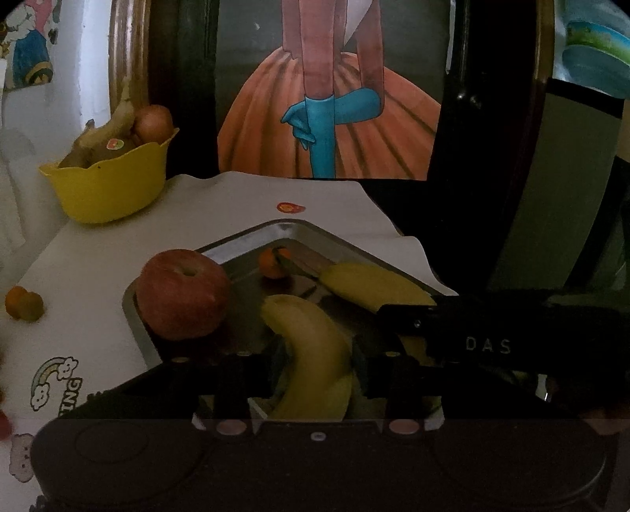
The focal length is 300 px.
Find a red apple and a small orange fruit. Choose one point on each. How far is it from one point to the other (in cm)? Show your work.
Red apple: pixel (182, 290), depth ~ 17.3 cm
Small orange fruit: pixel (270, 265), depth ~ 24.6 cm
Difference in the image plane ~ 4.9 cm
Depth difference = 24.6 - 17.3 = 7.3 cm
Total distance = sqrt(difference in the image plane**2 + depth difference**2) = sqrt(4.9**2 + 7.3**2) = 8.8 cm
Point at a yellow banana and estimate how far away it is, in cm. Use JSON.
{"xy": [370, 286], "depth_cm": 21.4}
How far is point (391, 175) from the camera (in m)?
0.802
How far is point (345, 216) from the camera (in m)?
0.384
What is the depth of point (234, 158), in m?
0.690
